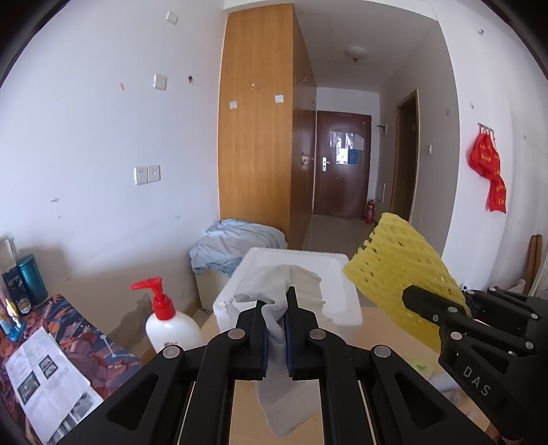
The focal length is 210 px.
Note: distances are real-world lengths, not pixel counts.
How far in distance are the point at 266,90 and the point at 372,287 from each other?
1.597 meters

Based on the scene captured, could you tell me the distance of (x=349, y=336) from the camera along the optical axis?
0.207 meters

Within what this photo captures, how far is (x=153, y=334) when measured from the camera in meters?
0.220

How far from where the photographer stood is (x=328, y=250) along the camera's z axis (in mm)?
2544

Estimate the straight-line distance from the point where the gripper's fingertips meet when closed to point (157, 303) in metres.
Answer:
0.168

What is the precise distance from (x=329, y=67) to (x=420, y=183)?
212.5 cm

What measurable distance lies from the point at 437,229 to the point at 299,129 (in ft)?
4.835

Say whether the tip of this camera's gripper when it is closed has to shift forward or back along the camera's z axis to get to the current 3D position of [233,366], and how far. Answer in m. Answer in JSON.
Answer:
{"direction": "back", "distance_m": 0.065}

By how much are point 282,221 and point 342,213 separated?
2623 millimetres

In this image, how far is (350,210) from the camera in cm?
384.1

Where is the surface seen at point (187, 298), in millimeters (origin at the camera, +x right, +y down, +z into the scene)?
(-616, 422, 1352)

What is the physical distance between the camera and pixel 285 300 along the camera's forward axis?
0.347 ft

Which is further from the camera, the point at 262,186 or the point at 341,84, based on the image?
the point at 341,84

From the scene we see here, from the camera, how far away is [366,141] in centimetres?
331.7

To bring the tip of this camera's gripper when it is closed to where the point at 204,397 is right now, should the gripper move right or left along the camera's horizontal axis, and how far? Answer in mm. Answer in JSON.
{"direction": "left", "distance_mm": 20}

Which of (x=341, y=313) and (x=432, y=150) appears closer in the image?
(x=341, y=313)

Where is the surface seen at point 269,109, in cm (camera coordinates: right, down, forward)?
(-4.0, -93.9, 132.6)

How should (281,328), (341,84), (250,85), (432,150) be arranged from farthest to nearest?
(341,84), (432,150), (250,85), (281,328)

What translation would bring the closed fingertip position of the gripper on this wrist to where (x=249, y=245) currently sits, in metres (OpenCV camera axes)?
(-0.163, 0.012, 1.223)

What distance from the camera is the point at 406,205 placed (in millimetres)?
2450

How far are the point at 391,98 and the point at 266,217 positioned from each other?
276.6cm

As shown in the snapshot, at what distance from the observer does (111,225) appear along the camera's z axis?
71.8 cm

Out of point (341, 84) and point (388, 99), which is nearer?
point (388, 99)

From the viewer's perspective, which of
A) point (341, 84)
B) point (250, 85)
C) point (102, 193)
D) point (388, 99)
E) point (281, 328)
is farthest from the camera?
point (341, 84)

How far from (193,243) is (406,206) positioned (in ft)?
8.579

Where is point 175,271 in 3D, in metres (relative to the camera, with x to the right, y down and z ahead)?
(-0.629, 0.211, 1.221)

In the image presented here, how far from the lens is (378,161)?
331.6 centimetres
